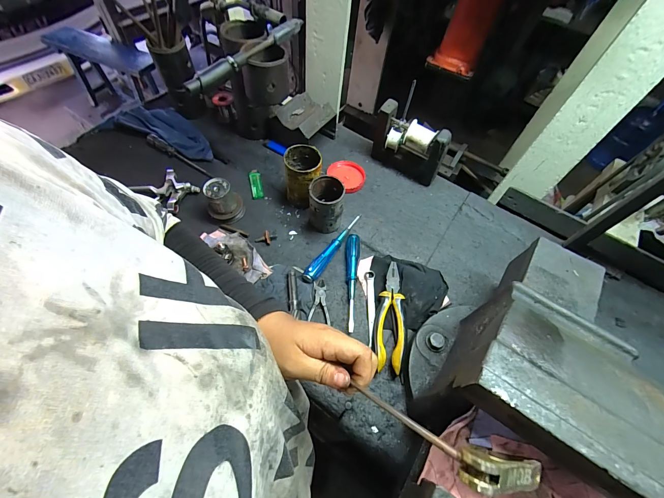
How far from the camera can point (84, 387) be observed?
141mm

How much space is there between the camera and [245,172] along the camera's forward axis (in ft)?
2.32

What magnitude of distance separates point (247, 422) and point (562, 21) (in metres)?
2.46

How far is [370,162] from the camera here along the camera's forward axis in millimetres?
744

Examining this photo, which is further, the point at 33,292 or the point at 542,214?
the point at 542,214

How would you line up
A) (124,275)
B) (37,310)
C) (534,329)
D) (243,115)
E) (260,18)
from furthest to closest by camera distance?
(243,115) > (260,18) > (534,329) > (124,275) > (37,310)

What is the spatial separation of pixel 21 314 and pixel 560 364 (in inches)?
14.55

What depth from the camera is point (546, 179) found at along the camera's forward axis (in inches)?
28.57

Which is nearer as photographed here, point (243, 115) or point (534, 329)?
point (534, 329)

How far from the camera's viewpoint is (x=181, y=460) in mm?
160

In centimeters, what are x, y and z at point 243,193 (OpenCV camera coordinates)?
(-20.3, -12.7, 67.3)

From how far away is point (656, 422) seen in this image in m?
0.24

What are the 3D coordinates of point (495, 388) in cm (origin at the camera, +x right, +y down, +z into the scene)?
(12.7, 10.9, 22.8)

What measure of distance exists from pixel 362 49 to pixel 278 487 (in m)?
1.25

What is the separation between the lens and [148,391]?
0.16 meters

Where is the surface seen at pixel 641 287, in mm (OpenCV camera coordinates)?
(639, 79, 607)

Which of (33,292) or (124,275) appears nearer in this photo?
(33,292)

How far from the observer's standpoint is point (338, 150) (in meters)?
0.76

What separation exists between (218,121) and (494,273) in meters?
0.77

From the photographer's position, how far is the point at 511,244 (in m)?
0.65

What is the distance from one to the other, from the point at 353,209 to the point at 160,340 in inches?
20.88

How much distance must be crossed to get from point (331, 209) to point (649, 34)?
586 mm

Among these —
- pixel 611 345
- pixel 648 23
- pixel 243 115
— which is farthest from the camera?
pixel 243 115
